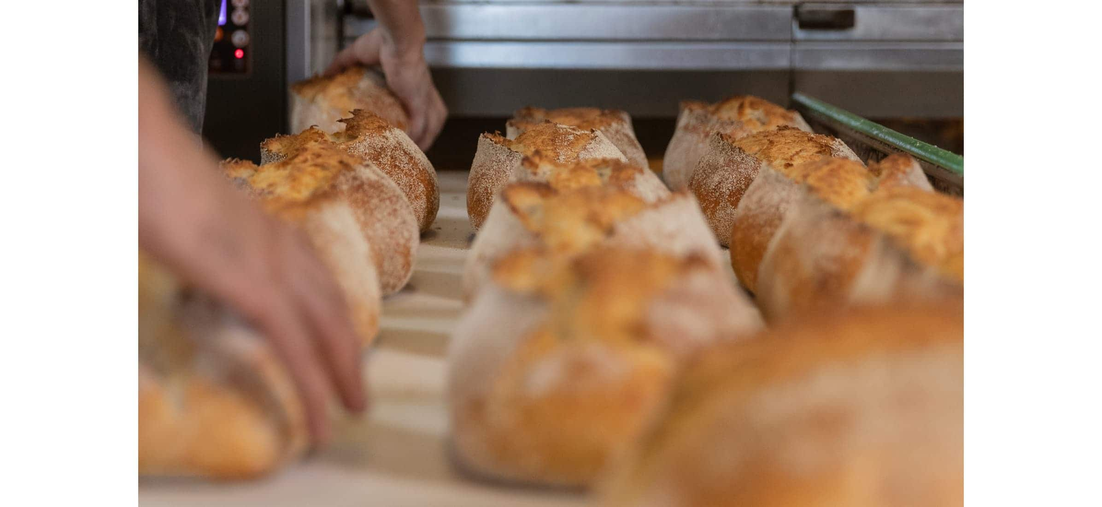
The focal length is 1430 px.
> Along the viewing direction, how far away is the loaf of bread at x=577, y=358? (Unit: millimeters)
Roughly 672 mm.
> Depth to the spot at x=618, y=283, please. (Unit: millimeters)
Roughly 679 mm.
> how far between the spot at x=528, y=351 and the loaf of bread at x=577, y=358
(Unit: millimeters)
Roughly 28 mm.
> Judging from the image, how far is the spot at x=614, y=426 from the spot at x=618, y=283? (Unit: millimeters)
Roughly 68 mm.
